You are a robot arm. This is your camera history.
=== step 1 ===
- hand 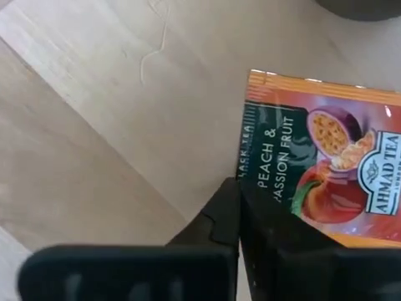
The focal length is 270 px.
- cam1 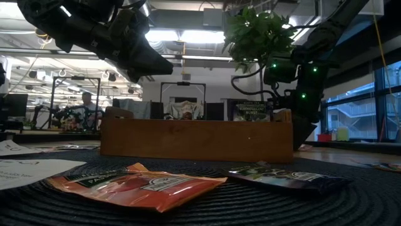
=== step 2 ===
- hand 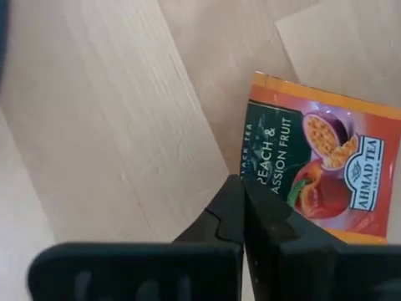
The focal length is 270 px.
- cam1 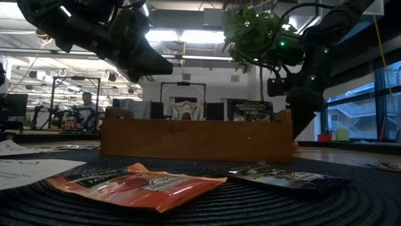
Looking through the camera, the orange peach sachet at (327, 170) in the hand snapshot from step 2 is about 12cm away.
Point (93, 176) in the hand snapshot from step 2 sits 14cm from the camera.
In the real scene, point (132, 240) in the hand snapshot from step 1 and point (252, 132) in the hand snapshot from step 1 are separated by 6cm, point to point.
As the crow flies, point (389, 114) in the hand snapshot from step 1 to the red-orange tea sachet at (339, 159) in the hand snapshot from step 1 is 3cm.
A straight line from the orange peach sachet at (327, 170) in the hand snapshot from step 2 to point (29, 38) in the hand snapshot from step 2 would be 16cm long.
